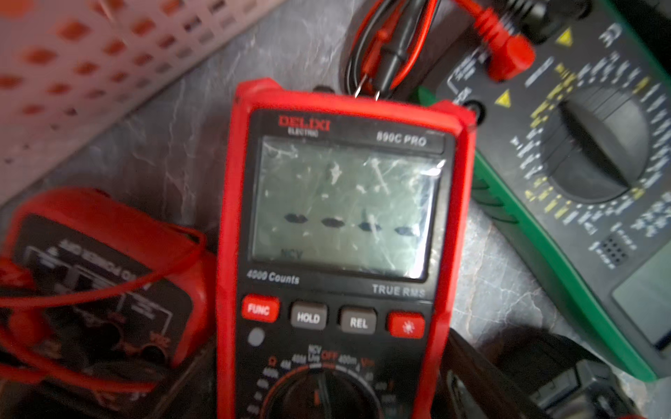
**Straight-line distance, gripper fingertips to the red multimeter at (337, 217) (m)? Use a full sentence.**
The gap between the jaw tips and the red multimeter at (337, 217) is about 0.053 m.

